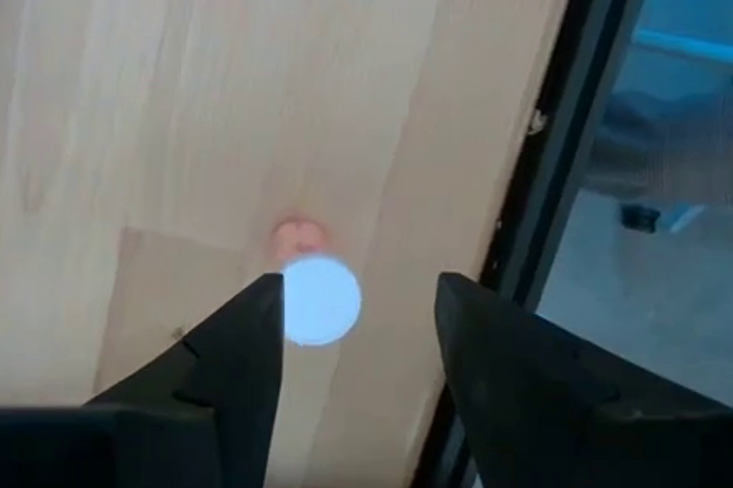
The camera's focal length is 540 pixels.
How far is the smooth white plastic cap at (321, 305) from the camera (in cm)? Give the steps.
Actual size ≈ 2.6 cm
Edges: (321, 255), (321, 344)
Apparent size = 344 − 255 = 89 px
Distance from the camera = focal length × actual size ÷ apparent size = 540 × 2.6 ÷ 89 = 15.8 cm
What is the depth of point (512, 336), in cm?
7.6
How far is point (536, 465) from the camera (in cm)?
6.3
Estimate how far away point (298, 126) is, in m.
0.20
